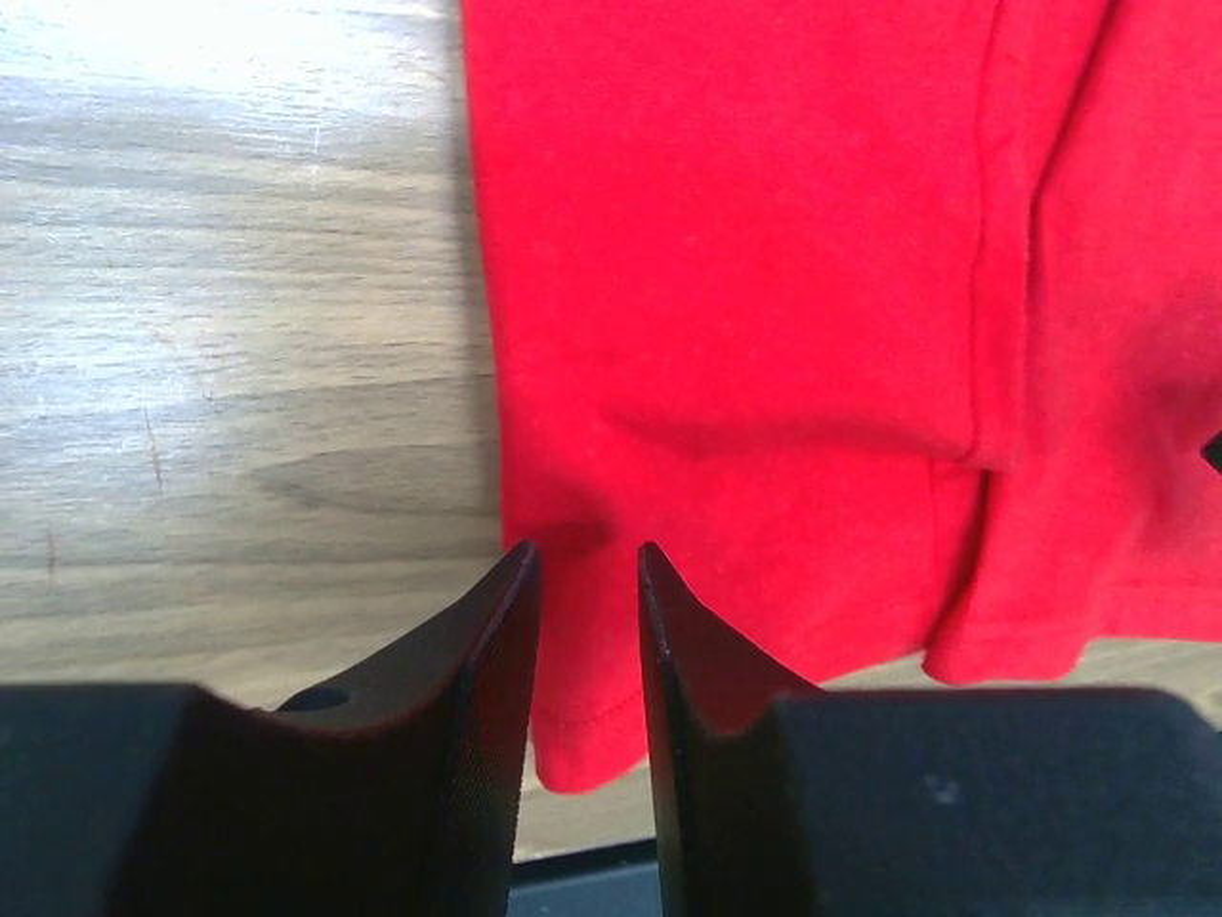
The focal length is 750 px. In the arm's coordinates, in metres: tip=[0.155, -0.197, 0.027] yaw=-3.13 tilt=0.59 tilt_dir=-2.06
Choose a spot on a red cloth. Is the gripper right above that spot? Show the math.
Red cloth: pixel (854, 277)
Spot straight below the gripper: (572, 542)
Offset right in the picture ≈ 0.062 m
Offset up in the picture ≈ 0.051 m
Picture right, in the arm's axes = (cos(yaw), sin(yaw)) = (cos(-3.13), sin(-3.13)) = (-1.000, -0.012)
Picture up, in the arm's axes = (-sin(yaw), cos(yaw)) = (0.012, -1.000)
Move = offset right * picture right + offset up * picture up = 0.062 * (-1.000, -0.012) + 0.051 * (0.012, -1.000) = (-0.061, -0.052) m
Goal = tip + move = (0.155, -0.197) + (-0.061, -0.052) = (0.094, -0.249) m
Length of the move = sqrt((-0.061)^2 + (-0.052)^2) = 0.080 m
Lined up (within 0.02 m)? 0.080 >= 0.02, so no
